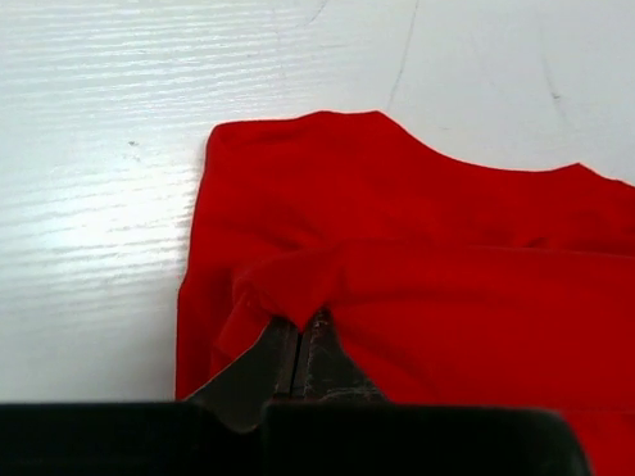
Can you tell how far the surface at <293, 145> is from the camera?
Answer: 23.5 centimetres.
Depth comparison between the surface at <563, 3> and the surface at <62, 259>: which is farther?
Answer: The surface at <563, 3>.
Nearer to camera: the surface at <572, 397>, or the surface at <199, 63>?
Answer: The surface at <572, 397>.
